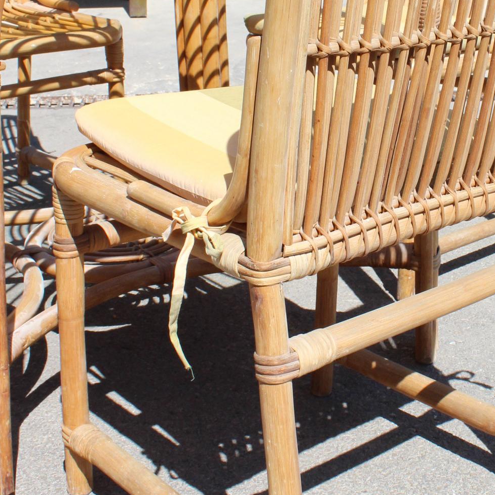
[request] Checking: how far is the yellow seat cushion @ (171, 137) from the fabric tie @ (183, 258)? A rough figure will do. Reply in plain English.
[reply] Roughly 27 centimeters in a straight line.
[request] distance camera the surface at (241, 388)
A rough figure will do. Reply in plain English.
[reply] Estimated at 229 centimeters.
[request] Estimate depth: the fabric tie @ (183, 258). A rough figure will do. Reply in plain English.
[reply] Roughly 166 centimeters from the viewpoint.
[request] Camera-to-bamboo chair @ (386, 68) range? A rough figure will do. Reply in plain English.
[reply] The bamboo chair @ (386, 68) sits about 165 centimeters away.
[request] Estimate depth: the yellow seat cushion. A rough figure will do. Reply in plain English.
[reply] It's about 189 centimeters away.
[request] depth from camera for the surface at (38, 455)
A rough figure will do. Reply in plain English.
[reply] Depth: 211 centimeters.
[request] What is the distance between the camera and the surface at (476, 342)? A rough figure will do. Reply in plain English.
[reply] 247 centimeters, roughly.
